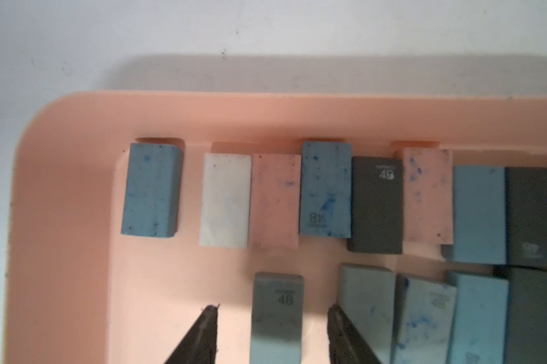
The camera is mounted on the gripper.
1. Give your best guess for how wide the eraser at (154, 173) is. Use millimeters. Digits only.
26
